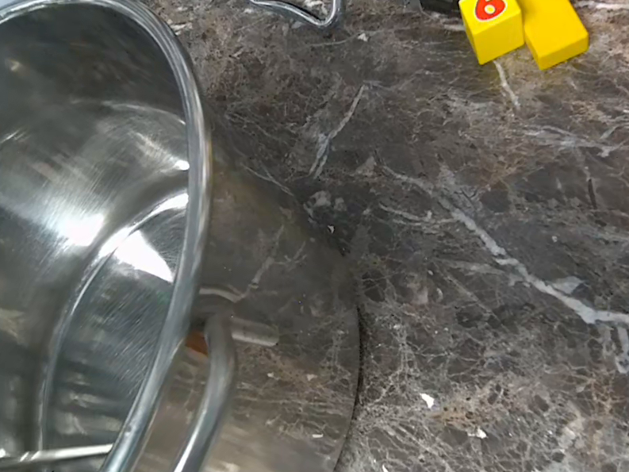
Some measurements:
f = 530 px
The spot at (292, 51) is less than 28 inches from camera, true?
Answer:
Yes
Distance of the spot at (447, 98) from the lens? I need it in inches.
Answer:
13.2
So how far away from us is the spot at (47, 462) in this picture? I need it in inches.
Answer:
13.4
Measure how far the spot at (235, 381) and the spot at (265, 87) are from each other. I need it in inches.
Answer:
11.6
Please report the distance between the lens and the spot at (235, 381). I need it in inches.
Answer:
5.8
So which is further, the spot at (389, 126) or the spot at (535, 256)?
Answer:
spot at (389, 126)
